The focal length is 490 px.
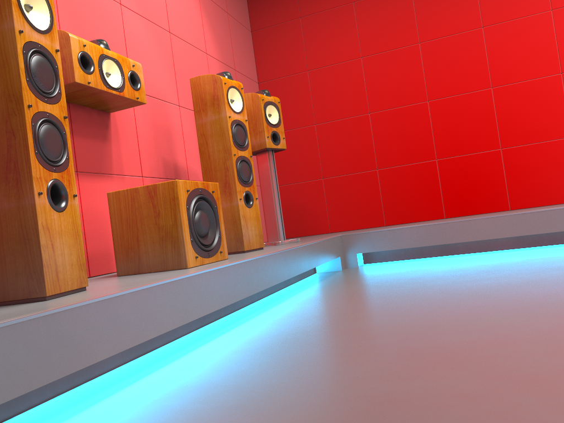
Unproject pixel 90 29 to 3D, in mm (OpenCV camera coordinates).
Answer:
(-989, -941, 2537)

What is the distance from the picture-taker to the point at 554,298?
1676 mm

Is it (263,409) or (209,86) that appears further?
(209,86)

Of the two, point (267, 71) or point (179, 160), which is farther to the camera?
point (267, 71)

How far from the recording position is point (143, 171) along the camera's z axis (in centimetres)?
280

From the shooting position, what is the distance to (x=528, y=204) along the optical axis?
390 centimetres

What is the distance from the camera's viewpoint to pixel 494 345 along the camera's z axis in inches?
48.5

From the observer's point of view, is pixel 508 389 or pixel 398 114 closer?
pixel 508 389

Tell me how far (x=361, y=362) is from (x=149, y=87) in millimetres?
2287

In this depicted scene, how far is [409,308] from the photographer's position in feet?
6.00

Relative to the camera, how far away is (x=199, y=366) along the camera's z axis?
1413mm

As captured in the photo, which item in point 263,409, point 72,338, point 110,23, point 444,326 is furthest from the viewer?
point 110,23

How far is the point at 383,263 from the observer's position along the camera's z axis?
11.9ft

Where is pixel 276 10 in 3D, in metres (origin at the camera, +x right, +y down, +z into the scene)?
(-0.05, -1.88, 4.61)

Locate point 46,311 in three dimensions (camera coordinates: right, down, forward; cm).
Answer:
(-51, 22, 107)

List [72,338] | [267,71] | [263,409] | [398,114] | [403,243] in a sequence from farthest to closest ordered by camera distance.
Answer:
[267,71]
[398,114]
[403,243]
[72,338]
[263,409]

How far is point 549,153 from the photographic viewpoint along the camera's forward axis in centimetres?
384

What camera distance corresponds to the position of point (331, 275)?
3321 mm

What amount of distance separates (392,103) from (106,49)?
8.70 feet

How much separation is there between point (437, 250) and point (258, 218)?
4.79 feet

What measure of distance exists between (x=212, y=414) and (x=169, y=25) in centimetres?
288

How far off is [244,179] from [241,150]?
0.54ft

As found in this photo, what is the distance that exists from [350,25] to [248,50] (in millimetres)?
953
